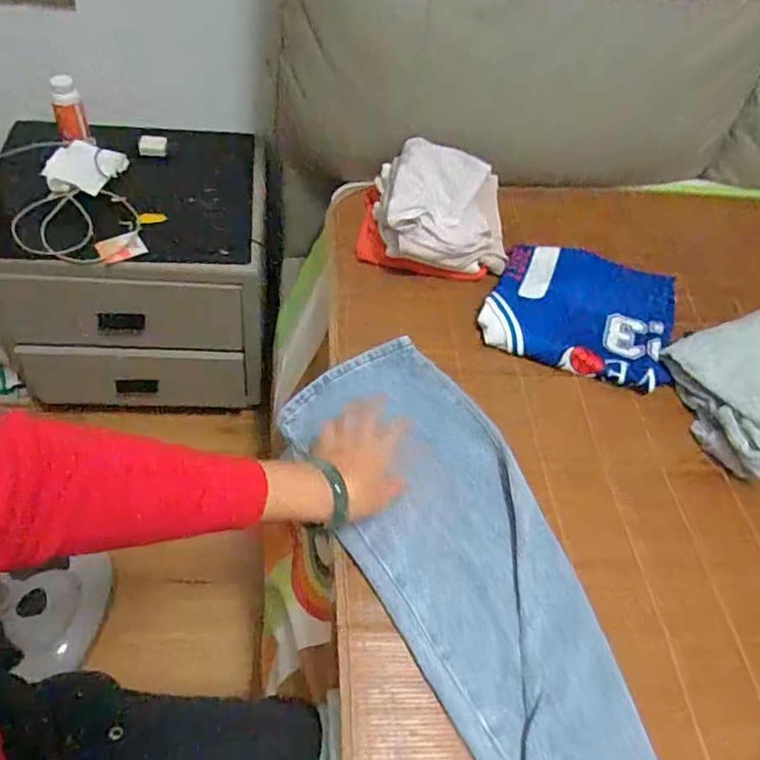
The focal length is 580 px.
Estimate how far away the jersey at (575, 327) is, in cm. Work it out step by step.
Edges: (476, 320), (671, 377)
Physical span ≈ 25.9 cm
Span in the image = √((671 − 476)² + (377 − 320)²) = 203 px
Distance = focal length × physical span ÷ span in the image = 580 × 25.9 ÷ 203 = 74.0 cm
